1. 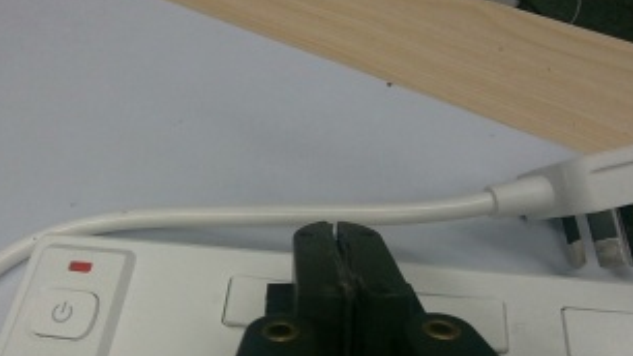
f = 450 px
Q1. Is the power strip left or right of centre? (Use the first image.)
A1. left

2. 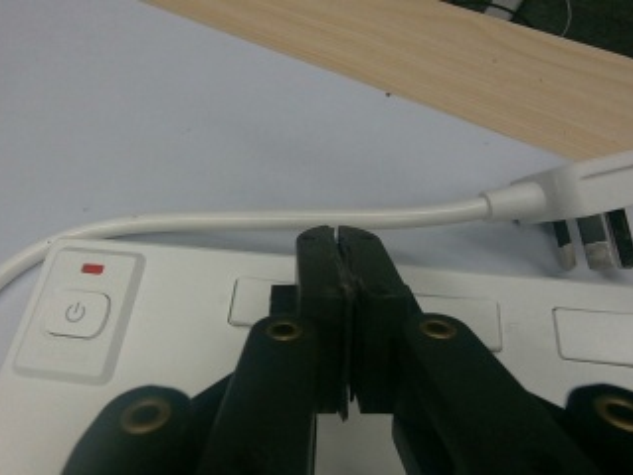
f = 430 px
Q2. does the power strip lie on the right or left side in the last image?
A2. left

